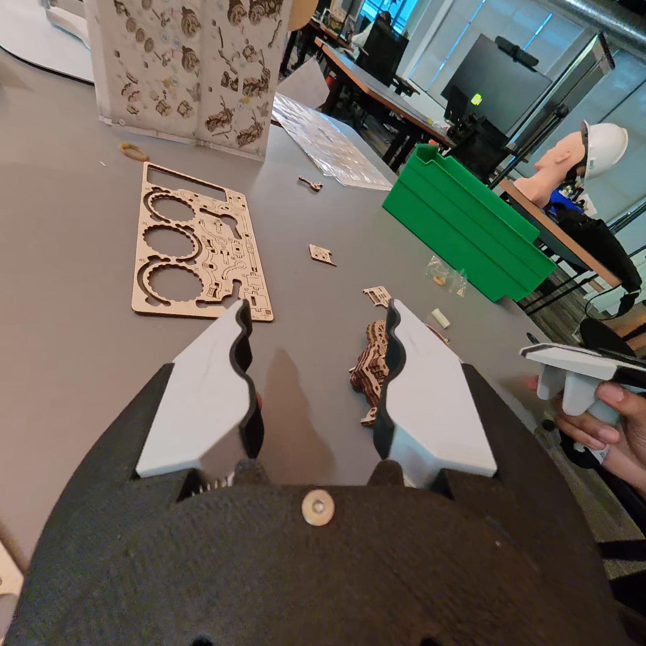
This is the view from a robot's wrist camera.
> Distance, the small plastic bag near x=444, y=275 to the green bin near x=465, y=223?
About 95 millimetres.
> How far is pixel x=538, y=152 from where the picture was taken?
About 4813 millimetres.
> How far does the camera sit from the punched-out wooden sheet near x=195, y=244?
About 214 millimetres.
> Report the depth value at the instruction sheet near x=181, y=70.
About 257 millimetres.
